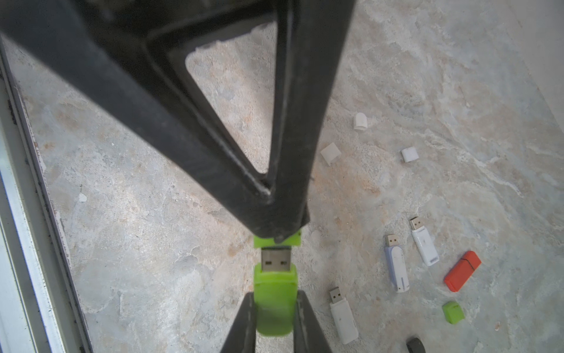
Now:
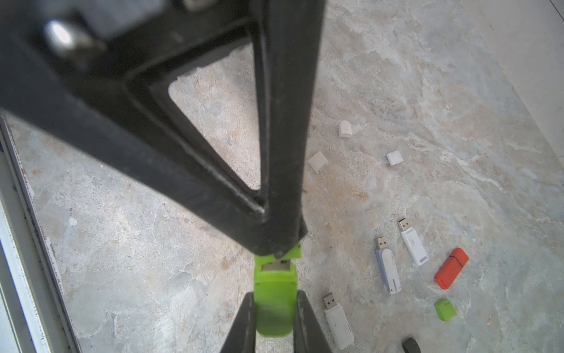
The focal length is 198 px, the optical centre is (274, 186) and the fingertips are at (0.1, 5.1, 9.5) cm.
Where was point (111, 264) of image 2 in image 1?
[119, 242]
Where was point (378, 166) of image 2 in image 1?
[392, 162]
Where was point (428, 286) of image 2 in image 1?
[437, 287]
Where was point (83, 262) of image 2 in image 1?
[91, 239]
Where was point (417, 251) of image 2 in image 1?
[428, 251]
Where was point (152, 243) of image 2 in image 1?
[159, 224]
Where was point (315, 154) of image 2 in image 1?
[328, 145]
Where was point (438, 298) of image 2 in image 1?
[447, 300]
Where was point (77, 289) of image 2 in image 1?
[84, 265]
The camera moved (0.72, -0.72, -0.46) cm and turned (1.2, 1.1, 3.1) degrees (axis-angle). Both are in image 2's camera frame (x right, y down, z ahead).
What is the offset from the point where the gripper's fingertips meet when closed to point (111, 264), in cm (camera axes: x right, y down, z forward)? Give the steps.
Match in image 1: (119, 242)
Lens distortion: small
Without the rotation = (119, 242) rotated by (-1.2, -1.1, -3.1) degrees = (115, 256)
Disparity in y = 256 - 264 = -8 px, too small to triangulate
Estimated depth ~ 18.8 cm
Right of the camera ~ -15.4 cm
Down from the camera ~ 6.8 cm
Offset = (right, down, depth) - fingertips = (-15.4, 6.8, 18.8) - (0.1, 5.1, 9.5) = (-15.5, 1.7, 9.3) cm
Between the fingers? no
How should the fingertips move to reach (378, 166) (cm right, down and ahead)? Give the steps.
Match in image 1: (392, 162)
Lens distortion: small
Without the rotation = (392, 162) rotated by (-1.2, -1.1, -3.1) degrees = (385, 160)
Disparity in x = 385 - 378 = 7 px, too small to triangulate
Estimated depth ~ 27.1 cm
Right of the camera ~ 14.4 cm
Down from the camera ~ -2.5 cm
Offset = (right, down, depth) - fingertips = (14.4, -2.5, 27.1) - (0.1, 5.1, 9.5) = (14.3, -7.6, 17.6) cm
Between the fingers? no
